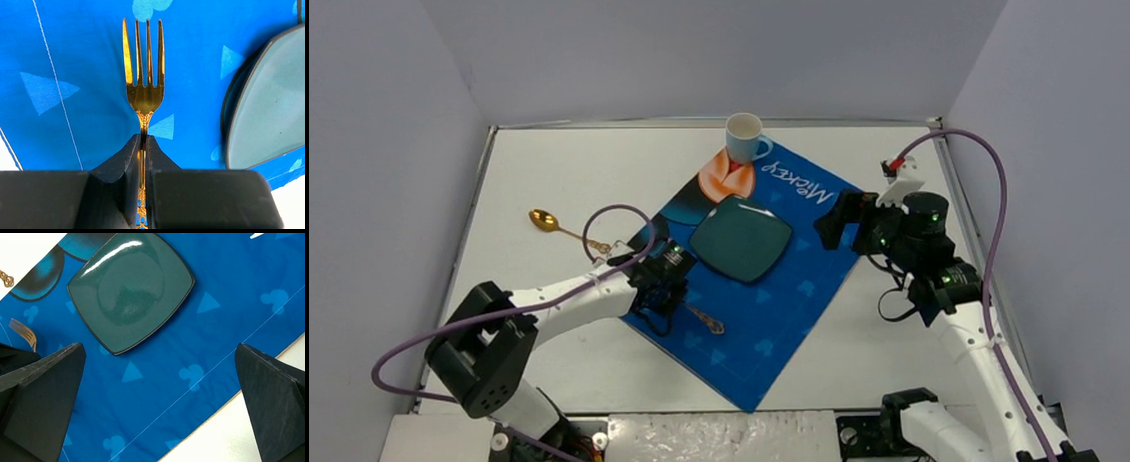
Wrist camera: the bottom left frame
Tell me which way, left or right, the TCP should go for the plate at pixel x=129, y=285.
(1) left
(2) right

1

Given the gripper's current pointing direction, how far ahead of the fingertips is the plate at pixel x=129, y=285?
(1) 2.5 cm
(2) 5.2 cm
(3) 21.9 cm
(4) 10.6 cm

3

